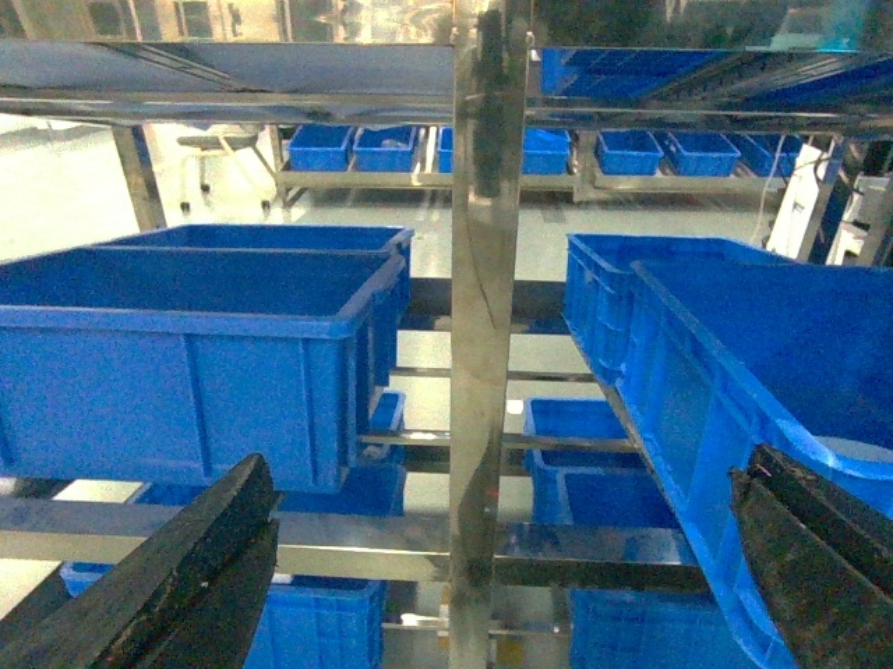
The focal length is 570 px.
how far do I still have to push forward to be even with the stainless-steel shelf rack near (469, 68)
Roughly 9.3 in.
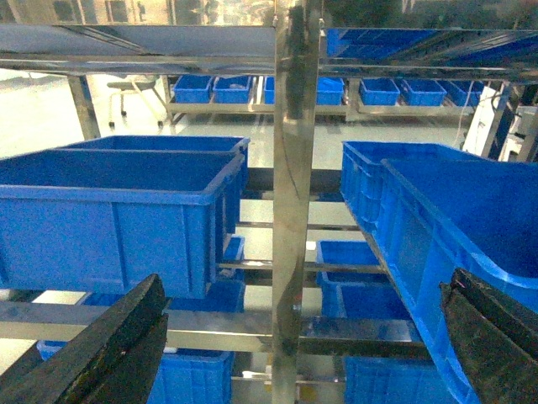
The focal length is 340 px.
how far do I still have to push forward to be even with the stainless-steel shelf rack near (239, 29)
Roughly 10.1 in.
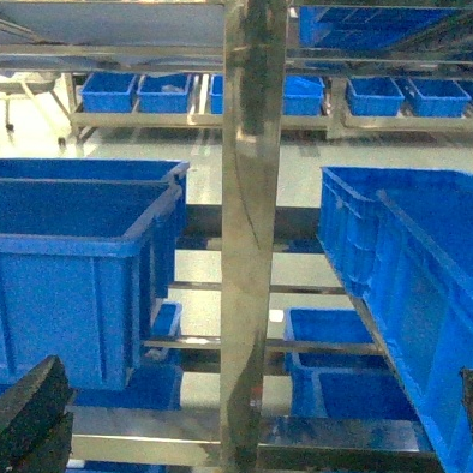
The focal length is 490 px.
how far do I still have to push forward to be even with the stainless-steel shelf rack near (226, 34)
Roughly 9.3 in.
